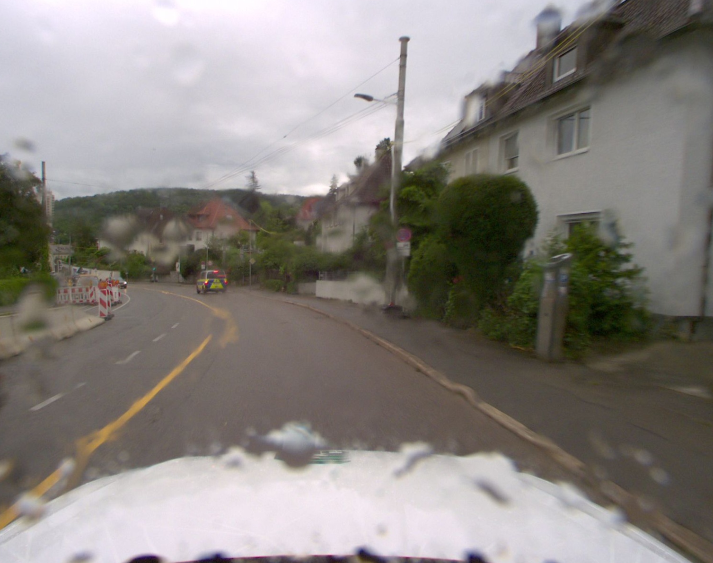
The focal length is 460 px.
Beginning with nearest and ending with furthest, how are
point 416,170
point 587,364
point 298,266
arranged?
point 587,364, point 416,170, point 298,266

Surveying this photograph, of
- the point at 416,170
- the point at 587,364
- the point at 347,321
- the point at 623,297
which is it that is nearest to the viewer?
the point at 587,364

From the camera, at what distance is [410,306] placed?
1628 cm

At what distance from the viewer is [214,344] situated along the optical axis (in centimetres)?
1030

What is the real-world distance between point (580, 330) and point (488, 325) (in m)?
1.80

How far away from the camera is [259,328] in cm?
1323

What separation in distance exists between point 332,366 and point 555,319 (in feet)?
12.2

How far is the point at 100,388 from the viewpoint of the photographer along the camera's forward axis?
5.92 metres

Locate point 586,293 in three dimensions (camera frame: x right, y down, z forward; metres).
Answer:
(4.25, 0.21, 9.22)

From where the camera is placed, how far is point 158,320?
16.1m

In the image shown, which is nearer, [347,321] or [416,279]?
[347,321]

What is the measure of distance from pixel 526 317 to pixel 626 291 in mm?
2206

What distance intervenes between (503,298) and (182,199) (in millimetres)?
32098

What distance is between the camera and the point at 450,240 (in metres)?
11.4

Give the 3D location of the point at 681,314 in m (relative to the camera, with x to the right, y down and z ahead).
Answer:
(6.52, 0.66, 10.20)

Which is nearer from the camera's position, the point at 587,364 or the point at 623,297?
the point at 587,364

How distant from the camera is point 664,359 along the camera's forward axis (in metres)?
7.76

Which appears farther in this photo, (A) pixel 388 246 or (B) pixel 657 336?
(A) pixel 388 246

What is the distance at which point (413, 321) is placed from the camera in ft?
45.2

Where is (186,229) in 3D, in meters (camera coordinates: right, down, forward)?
(-28.09, -8.45, 72.14)

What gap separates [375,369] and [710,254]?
24.4ft

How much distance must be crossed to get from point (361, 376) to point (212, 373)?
7.71ft

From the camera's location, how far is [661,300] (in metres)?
10.2
